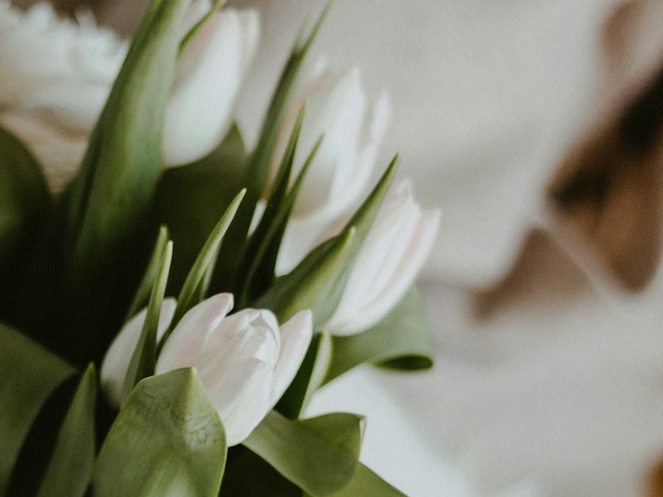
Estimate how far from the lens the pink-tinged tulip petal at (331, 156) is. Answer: 495mm
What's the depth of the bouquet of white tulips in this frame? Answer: 493mm
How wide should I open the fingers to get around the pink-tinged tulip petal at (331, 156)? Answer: 27mm
